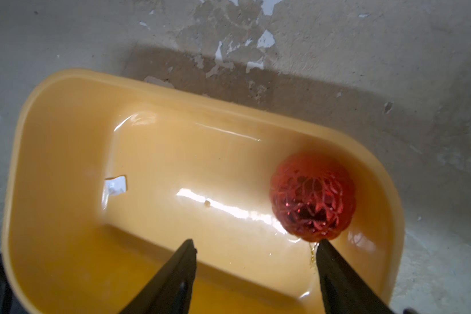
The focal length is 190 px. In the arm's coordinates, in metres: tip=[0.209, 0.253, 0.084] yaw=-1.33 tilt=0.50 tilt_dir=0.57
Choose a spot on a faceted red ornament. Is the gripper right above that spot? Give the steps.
Faceted red ornament: at (313, 201)
Where the gripper would land: (271, 205)
Error right in the picture ≈ 0.029 m
Error up in the picture ≈ 0.020 m
Picture right, in the arm's axes = (cos(yaw), sin(yaw)) = (cos(-1.33), sin(-1.33)) = (0.238, -0.971)
Picture up, in the arm's axes = (-sin(yaw), cos(yaw)) = (0.971, 0.238)
Move = error right × picture right + error up × picture up = 0.029 × (0.238, -0.971) + 0.020 × (0.971, 0.238) = (0.026, -0.023) m
Target = tip + move = (0.209, 0.253) + (0.026, -0.023) = (0.235, 0.230) m
Length of the move = √(0.026² + (-0.023)²) = 0.035 m
Lined up (within 0.02 m)? 0.035 ≥ 0.02, so no
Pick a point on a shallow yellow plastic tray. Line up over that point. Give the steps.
Shallow yellow plastic tray: at (196, 150)
Where the gripper would land: (271, 205)
Error right in the picture ≈ -0.068 m
Error up in the picture ≈ 0.043 m
Picture right, in the arm's axes = (cos(yaw), sin(yaw)) = (cos(-1.33), sin(-1.33)) = (0.238, -0.971)
Picture up, in the arm's axes = (-sin(yaw), cos(yaw)) = (0.971, 0.238)
Move = error right × picture right + error up × picture up = -0.068 × (0.238, -0.971) + 0.043 × (0.971, 0.238) = (0.026, 0.076) m
Target = tip + move = (0.209, 0.253) + (0.026, 0.076) = (0.235, 0.329) m
Length of the move = √(0.026² + 0.076²) = 0.080 m
Lined up before the move (within 0.02 m)? 0.080 ≥ 0.02, so no
